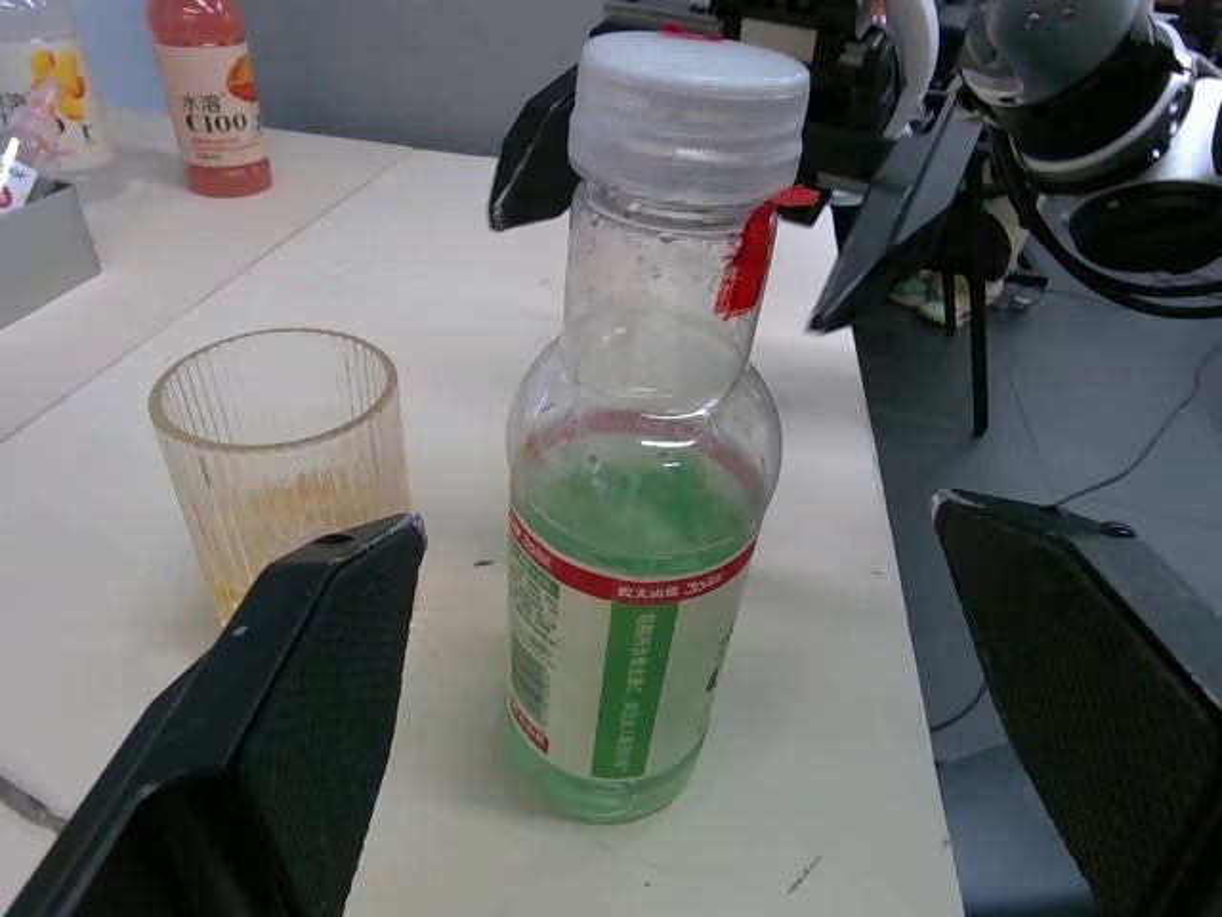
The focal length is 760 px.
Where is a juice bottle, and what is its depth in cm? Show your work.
Pixel: (201, 33)
Edge pixels: (168, 103), (255, 87)
Apparent size = sqrt((255 - 168)^2 + (103 - 87)^2) = 88 px
Real size ≈ 6.0 cm
Distance = focal length * real size / apparent size = 760 * 6.0 / 88 = 51.8 cm
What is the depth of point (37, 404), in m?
0.35
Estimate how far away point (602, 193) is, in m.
0.13
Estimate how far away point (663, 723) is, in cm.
18.8
